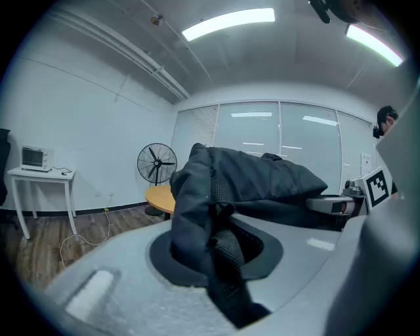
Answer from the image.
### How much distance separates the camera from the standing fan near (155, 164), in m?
1.720 m

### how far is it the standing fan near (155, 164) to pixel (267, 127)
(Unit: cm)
204.1 cm

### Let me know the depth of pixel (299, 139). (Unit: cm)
116.4 cm

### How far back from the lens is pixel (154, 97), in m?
1.805 m

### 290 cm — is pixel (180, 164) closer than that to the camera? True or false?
true

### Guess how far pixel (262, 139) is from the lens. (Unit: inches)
55.7 in

